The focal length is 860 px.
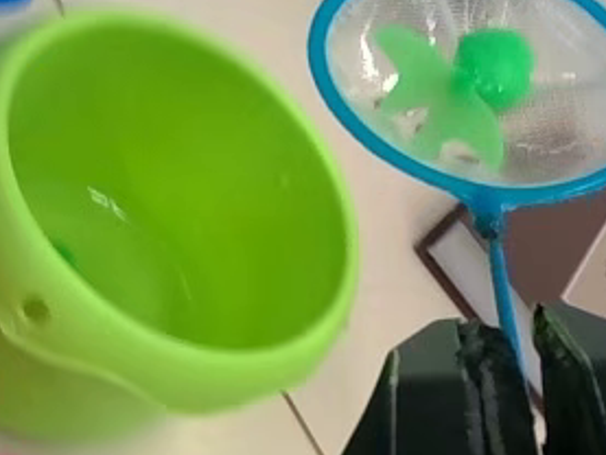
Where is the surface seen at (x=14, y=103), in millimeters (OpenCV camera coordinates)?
(-81, -35, 265)

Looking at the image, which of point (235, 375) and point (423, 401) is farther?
point (235, 375)

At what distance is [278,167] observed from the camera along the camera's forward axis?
29.5cm

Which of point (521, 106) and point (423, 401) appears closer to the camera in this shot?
point (423, 401)

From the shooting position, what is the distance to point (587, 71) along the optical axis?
19.5cm

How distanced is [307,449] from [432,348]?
260mm

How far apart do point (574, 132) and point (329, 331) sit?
0.330 ft

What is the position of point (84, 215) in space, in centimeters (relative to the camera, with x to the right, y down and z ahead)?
(-7.4, -0.4, 31.3)

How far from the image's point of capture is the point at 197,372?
9.07 inches

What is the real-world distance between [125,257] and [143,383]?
95mm

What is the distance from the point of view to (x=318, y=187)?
283 millimetres

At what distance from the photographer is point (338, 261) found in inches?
10.56

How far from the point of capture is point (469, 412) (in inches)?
2.67

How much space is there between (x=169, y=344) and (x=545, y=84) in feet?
0.38

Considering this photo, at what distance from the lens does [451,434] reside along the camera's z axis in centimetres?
6.5

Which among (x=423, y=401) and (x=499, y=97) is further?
(x=499, y=97)

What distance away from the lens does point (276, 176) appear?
0.30m

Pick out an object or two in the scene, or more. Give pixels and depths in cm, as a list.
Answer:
- green toy fish [456,68]: 19.0 cm
